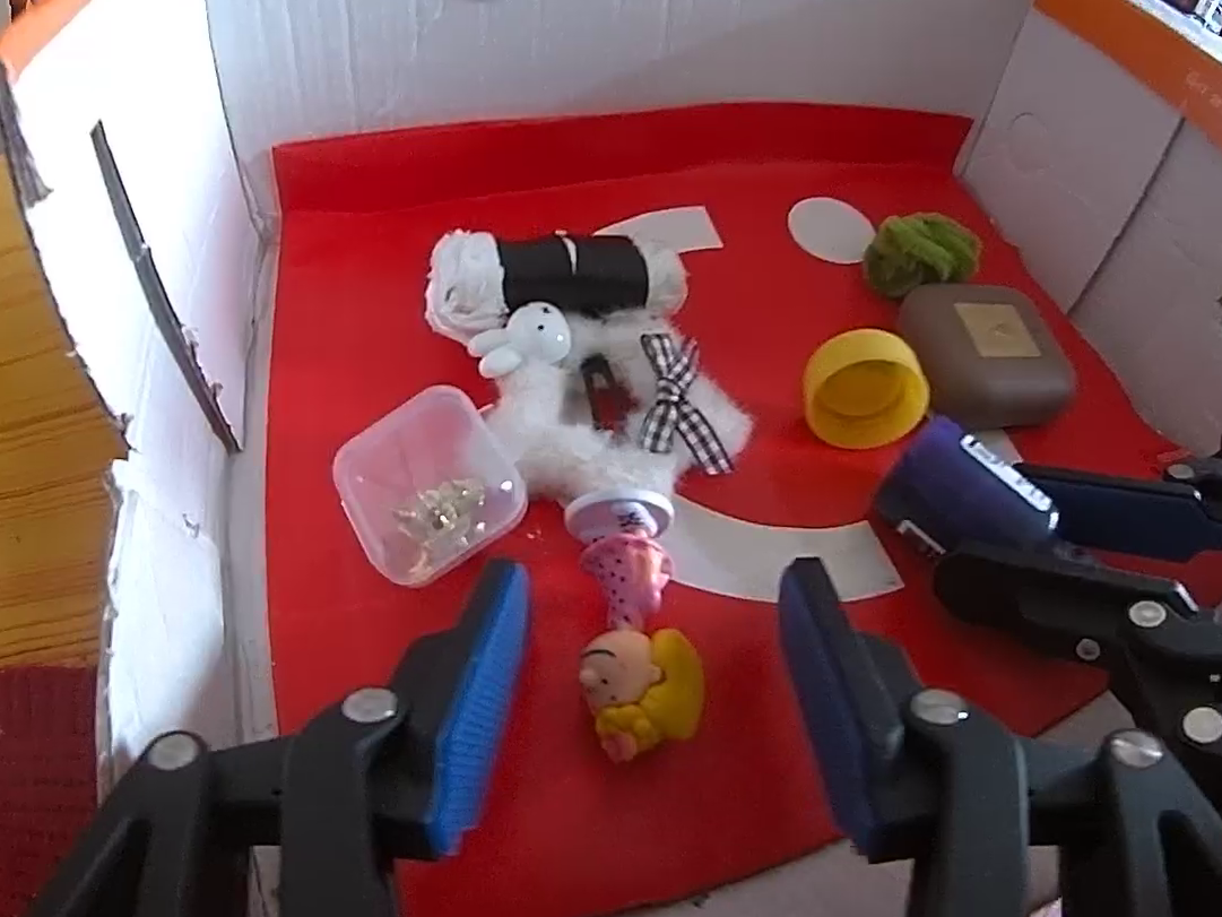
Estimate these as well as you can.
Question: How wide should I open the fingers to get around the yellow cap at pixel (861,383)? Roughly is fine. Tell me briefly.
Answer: Somewhere near 3 cm.

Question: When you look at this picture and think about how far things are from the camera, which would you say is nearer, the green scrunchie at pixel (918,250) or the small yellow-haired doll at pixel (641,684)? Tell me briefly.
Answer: Going with the small yellow-haired doll.

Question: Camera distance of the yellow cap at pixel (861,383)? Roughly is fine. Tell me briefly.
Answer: Maybe 16 cm.

